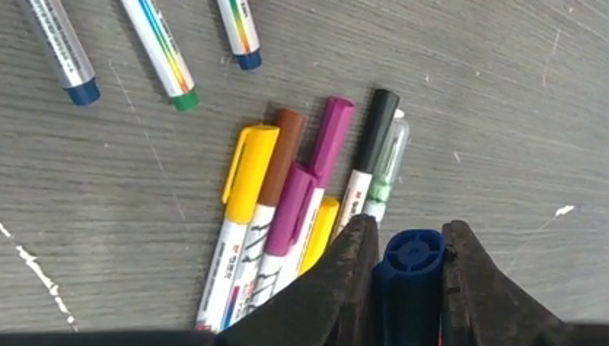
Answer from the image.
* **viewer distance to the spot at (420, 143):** 0.342 metres
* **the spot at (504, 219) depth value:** 0.424 metres
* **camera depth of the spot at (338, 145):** 0.290 metres
